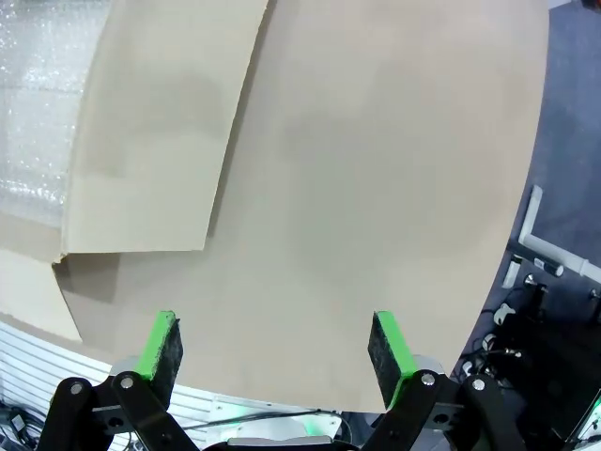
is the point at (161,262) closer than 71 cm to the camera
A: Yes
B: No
A
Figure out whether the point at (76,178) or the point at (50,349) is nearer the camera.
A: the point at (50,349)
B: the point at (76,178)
B
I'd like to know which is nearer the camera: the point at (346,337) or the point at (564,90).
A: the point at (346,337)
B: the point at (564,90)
A
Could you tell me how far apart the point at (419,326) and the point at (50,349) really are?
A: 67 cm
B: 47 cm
B
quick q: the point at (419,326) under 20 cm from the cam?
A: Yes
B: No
B
